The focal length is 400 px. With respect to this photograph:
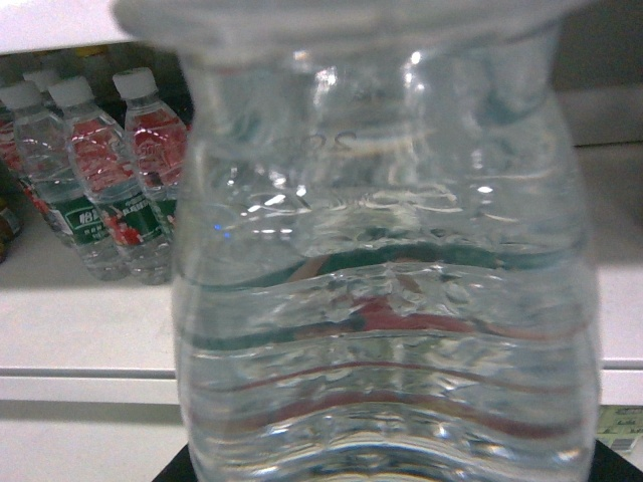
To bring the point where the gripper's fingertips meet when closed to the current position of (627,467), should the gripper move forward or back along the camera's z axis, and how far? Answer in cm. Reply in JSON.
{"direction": "back", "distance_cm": 3.2}

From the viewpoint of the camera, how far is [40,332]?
1.408 feet

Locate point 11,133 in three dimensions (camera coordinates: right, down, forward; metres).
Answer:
(-0.362, -0.134, 0.454)

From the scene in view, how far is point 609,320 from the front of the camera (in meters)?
0.326

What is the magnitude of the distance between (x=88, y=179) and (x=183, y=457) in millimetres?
368

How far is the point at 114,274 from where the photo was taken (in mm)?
477

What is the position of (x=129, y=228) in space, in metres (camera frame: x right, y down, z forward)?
(-0.206, -0.022, 0.411)

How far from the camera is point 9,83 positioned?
14.67 inches

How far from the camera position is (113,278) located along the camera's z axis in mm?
480

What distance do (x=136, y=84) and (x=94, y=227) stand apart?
0.180 metres

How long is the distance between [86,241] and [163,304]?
111 mm

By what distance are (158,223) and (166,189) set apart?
5.3cm

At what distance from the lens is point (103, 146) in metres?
0.370

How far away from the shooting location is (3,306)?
0.474 metres

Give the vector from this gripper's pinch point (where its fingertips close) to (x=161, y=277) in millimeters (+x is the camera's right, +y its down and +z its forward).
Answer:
(-201, 9, 356)

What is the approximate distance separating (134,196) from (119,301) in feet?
0.430

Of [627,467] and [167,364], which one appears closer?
[627,467]

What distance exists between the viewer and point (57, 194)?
40.7 centimetres

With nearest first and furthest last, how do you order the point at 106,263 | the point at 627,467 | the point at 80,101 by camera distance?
the point at 627,467 → the point at 80,101 → the point at 106,263

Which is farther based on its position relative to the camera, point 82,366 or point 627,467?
point 82,366

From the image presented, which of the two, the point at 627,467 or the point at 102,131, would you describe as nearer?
the point at 627,467

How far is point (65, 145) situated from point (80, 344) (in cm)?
20.0

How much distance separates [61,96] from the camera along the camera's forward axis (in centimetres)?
34.9

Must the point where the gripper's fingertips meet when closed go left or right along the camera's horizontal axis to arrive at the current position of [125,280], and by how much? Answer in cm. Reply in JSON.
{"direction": "left", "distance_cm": 25.4}

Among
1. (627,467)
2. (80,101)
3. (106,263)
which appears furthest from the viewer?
(106,263)

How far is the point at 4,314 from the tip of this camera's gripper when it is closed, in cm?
53.1

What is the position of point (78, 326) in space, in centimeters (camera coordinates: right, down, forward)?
(-26.9, 8.3, 42.8)
